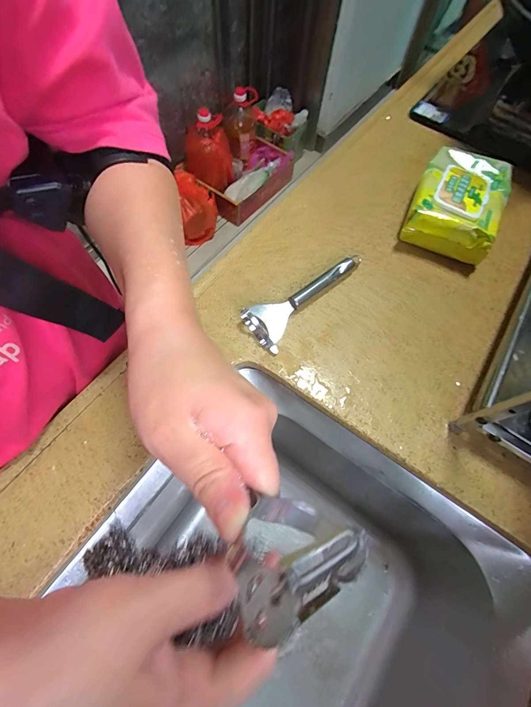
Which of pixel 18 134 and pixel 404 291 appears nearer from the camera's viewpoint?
pixel 18 134

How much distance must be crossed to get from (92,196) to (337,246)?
0.314 metres

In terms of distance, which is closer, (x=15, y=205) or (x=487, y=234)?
(x=15, y=205)

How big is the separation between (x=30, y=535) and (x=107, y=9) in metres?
0.377

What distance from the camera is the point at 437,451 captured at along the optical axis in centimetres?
33.4

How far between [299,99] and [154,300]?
1993mm

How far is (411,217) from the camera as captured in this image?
1.387 ft

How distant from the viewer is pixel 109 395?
33.7 centimetres

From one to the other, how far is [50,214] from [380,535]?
1.690ft

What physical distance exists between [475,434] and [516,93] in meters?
0.771

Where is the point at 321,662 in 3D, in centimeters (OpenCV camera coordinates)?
(7.1, 38.9, 41.7)

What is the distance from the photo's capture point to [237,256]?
43.2 cm

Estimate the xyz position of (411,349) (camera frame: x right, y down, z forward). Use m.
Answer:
(0.169, -0.004, 0.384)

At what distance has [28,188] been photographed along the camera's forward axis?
19.7 cm

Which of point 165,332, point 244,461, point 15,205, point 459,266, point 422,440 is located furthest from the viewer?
point 459,266

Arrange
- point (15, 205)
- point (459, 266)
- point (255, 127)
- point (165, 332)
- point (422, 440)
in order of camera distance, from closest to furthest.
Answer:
point (165, 332)
point (15, 205)
point (422, 440)
point (459, 266)
point (255, 127)

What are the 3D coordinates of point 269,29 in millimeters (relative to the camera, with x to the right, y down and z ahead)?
(18, -1557, 1591)

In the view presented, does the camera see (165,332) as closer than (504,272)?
Yes

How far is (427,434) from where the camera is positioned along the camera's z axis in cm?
34.2

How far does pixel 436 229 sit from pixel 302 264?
17.1 centimetres

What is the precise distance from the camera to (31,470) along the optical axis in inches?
11.90

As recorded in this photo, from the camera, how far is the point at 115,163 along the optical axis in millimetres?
217

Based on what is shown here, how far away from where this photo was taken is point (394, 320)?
400 mm
